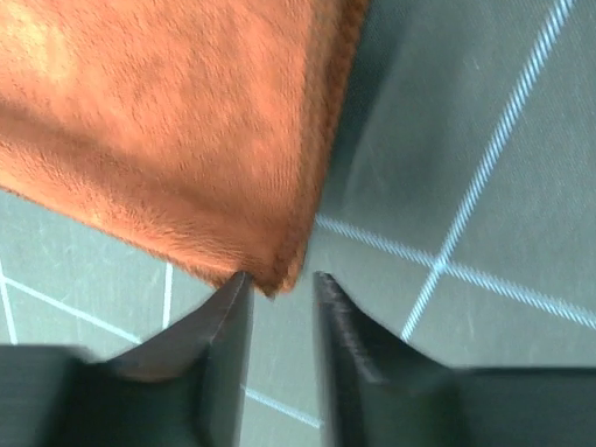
[request] How far must you still advance to be level with the brown towel seen at [151, 92], in cm?
[reply] ~4.8 cm.
[request] Horizontal alignment with the brown towel seen at [151, 92] requires moving which way, left or right?
[reply] Left.
